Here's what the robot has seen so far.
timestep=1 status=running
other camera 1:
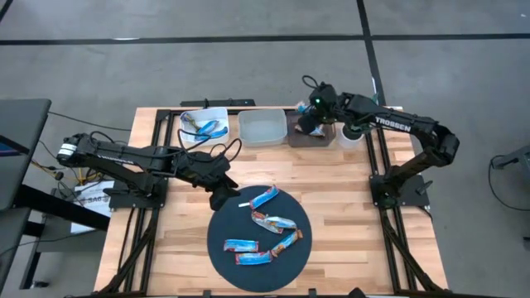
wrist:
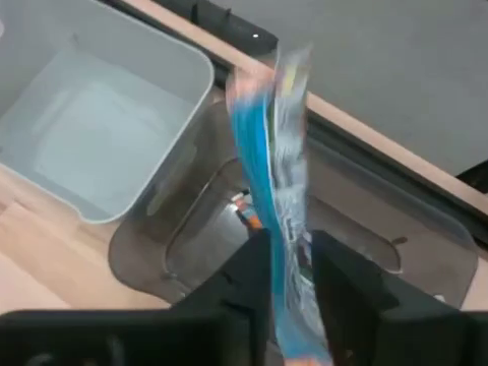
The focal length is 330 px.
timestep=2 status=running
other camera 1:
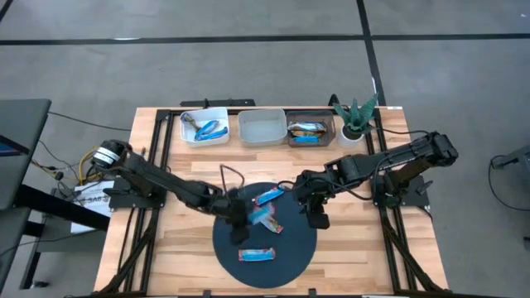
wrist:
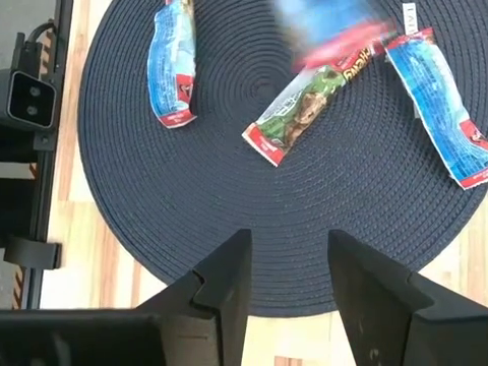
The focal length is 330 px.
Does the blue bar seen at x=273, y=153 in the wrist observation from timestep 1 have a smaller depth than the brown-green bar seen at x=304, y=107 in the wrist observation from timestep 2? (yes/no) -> yes
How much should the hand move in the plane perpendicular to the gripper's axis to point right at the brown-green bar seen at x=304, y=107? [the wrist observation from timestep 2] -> right by 2.4 centimeters; up by 2.3 centimeters
